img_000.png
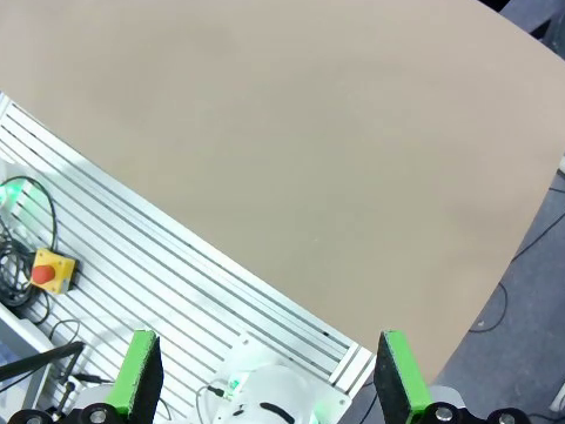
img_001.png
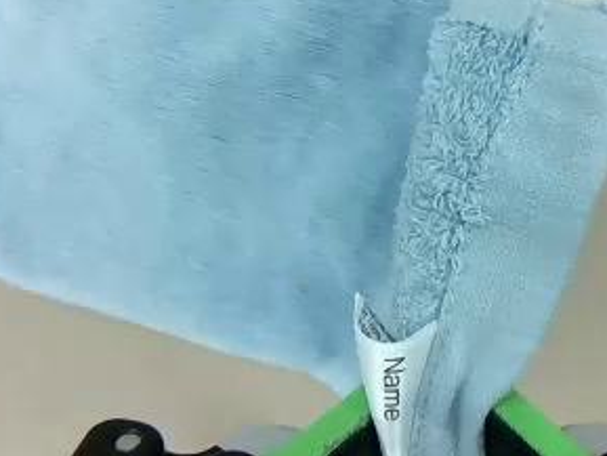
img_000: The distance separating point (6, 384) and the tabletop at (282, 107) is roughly 82.7 centimetres.
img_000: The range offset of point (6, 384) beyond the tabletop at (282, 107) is 10.2 centimetres.
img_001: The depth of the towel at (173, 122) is 25.9 centimetres.
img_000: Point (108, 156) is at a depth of 67.5 centimetres.
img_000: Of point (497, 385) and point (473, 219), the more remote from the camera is point (497, 385).
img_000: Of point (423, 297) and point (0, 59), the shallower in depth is point (423, 297).
